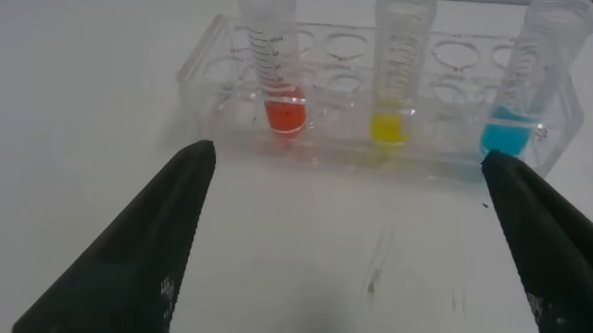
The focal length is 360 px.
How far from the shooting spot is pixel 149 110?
34.0 centimetres

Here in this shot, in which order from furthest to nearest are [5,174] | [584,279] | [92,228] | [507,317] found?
[5,174], [92,228], [507,317], [584,279]

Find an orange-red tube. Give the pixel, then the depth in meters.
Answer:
(276, 63), 0.215 meters

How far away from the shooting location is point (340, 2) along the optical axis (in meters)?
0.417

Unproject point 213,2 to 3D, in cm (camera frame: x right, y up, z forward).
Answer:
(-9.9, 19.6, 44.3)

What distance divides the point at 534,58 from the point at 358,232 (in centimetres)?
14.2

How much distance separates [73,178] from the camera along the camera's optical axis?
298mm

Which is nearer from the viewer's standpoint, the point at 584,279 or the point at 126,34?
the point at 584,279

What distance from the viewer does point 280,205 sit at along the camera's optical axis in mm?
260

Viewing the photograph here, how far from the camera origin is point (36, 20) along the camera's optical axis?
466 millimetres

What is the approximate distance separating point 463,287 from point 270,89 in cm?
16.9

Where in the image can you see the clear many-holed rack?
(226, 63)

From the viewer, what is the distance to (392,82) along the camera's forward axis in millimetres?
220

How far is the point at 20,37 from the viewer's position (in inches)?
17.47

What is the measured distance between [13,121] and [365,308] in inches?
14.01

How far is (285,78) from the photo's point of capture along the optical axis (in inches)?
8.86

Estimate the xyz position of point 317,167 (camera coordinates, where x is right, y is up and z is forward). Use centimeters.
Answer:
(1.6, -0.1, 27.6)

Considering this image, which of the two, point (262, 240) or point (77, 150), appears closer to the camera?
point (262, 240)

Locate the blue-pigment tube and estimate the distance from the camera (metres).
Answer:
[528,79], 0.190 metres

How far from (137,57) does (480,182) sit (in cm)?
35.5
